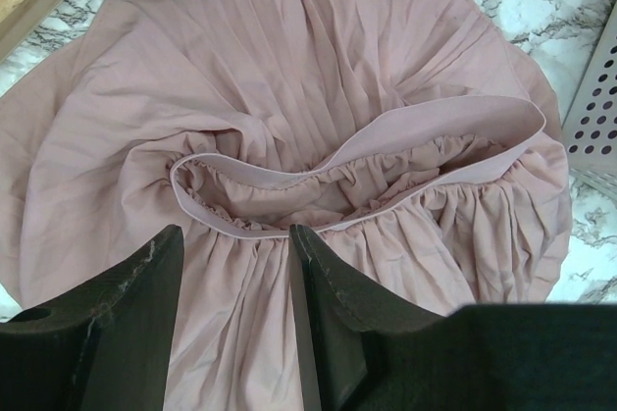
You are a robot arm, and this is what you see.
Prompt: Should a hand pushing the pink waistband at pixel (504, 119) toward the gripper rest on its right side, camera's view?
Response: Yes

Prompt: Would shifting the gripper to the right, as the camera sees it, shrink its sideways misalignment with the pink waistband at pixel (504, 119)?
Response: Yes

